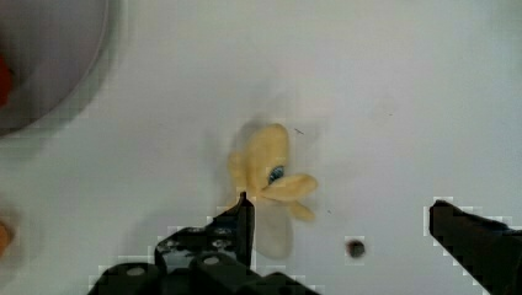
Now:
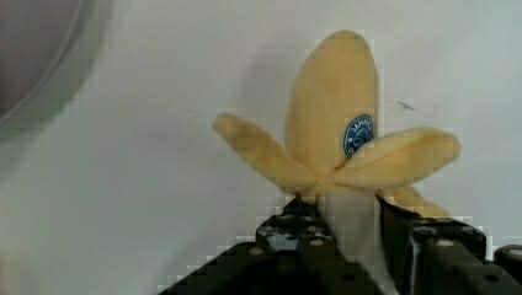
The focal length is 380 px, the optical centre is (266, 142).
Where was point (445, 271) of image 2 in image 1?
on the gripper
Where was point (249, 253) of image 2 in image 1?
on the gripper
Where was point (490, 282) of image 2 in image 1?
on the gripper
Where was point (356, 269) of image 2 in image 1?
on the gripper
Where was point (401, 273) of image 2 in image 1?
on the gripper
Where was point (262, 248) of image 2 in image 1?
on the gripper
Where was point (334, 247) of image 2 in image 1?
on the gripper
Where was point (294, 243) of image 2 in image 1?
on the gripper
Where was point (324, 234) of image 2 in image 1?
on the gripper
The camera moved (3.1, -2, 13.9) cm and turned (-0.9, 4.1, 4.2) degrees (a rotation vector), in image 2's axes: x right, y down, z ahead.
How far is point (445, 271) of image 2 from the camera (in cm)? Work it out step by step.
In image 1: it moves with the camera, so can't triangulate
Estimated depth ~ 10.4 cm
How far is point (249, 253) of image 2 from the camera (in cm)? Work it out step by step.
In image 1: it moves with the camera, so can't triangulate
Estimated depth ~ 10.6 cm
